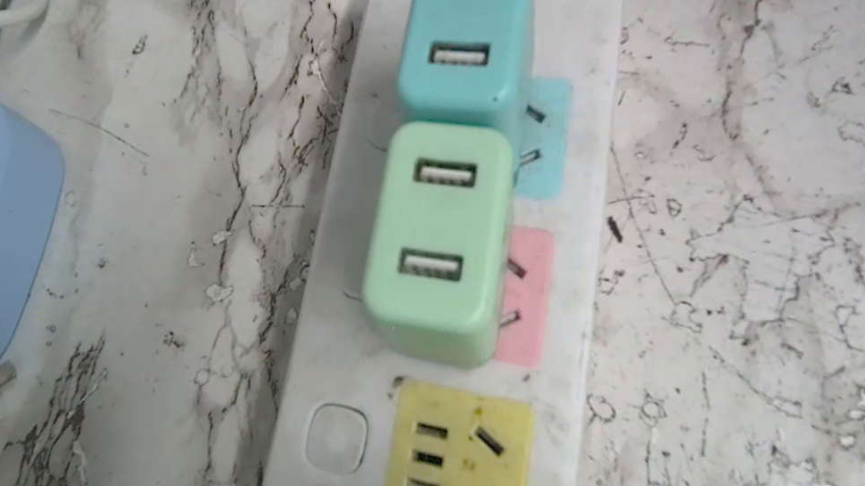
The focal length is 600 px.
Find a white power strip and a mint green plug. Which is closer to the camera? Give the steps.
White power strip: at (343, 371), depth ≈ 15.0 cm
Mint green plug: at (444, 208), depth ≈ 11.5 cm
Depths: 11.5 < 15.0
Closer to the camera: mint green plug
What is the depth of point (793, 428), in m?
0.156
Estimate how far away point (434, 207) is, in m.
0.115
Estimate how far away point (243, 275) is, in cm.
19.8
